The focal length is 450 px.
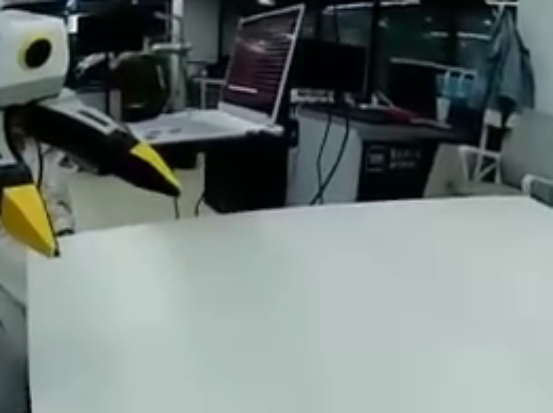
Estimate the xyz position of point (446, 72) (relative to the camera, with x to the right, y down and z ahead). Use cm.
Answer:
(108.0, -88.2, 262.2)

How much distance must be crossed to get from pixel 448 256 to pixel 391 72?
3044 millimetres

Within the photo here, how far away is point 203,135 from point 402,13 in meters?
3.63

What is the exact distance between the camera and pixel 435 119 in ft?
8.23

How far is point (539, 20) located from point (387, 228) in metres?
2.21

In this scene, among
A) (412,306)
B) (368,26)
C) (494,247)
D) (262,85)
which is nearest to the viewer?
(412,306)

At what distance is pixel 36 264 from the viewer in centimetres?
49.3

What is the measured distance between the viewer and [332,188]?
2304mm

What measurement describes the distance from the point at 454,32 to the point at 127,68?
2684 mm

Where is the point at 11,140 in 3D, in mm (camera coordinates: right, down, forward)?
(-183, -55, 275)

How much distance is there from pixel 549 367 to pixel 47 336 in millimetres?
499

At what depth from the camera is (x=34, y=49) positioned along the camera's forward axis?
10.11 inches

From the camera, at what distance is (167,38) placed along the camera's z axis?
4.01m

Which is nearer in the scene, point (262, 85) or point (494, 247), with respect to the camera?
point (494, 247)

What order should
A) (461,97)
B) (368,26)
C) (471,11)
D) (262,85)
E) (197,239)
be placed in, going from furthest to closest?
(368,26) → (471,11) → (461,97) → (262,85) → (197,239)

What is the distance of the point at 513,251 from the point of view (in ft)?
2.24

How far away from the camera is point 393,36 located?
149.77 inches

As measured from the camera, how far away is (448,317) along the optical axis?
1.501ft

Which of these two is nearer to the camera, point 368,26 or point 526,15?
point 526,15

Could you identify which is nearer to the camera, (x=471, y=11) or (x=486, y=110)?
(x=486, y=110)

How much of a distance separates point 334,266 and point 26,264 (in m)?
0.39

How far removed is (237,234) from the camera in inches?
24.46

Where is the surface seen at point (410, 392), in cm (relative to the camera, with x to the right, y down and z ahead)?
(11.4, 14.7, 33.2)
